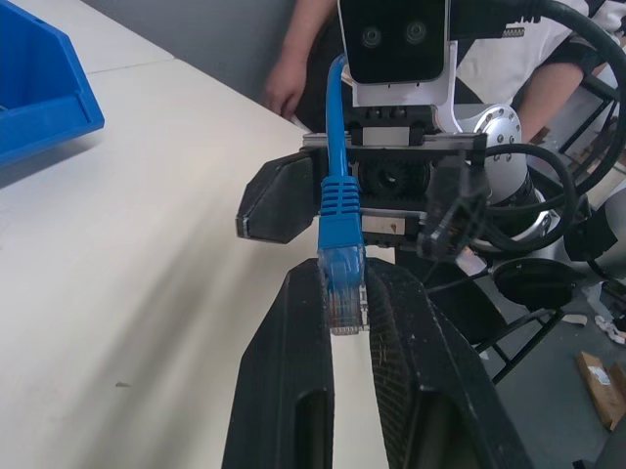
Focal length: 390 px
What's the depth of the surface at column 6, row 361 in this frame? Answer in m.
0.168 m

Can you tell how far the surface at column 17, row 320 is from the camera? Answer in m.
0.182 m

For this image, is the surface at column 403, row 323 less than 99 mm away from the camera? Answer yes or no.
yes

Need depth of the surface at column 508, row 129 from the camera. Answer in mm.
256 mm

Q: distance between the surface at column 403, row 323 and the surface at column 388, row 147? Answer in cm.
11.1 cm

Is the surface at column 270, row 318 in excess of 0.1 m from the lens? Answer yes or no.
no

